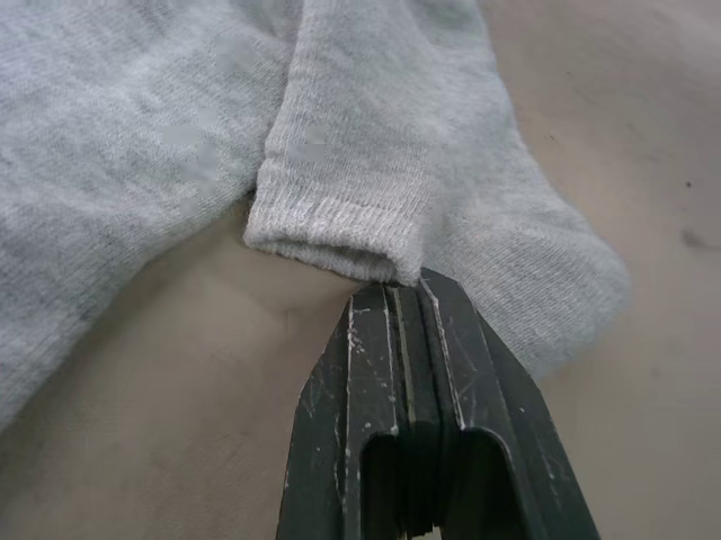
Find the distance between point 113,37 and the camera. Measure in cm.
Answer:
10.1 cm
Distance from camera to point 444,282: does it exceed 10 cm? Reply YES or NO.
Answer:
NO
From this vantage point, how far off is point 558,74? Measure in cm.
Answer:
16.6 cm
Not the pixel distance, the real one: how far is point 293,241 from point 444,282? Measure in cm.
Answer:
3.5 cm
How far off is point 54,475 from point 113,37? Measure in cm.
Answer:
9.2 cm
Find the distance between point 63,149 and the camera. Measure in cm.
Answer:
8.2 cm
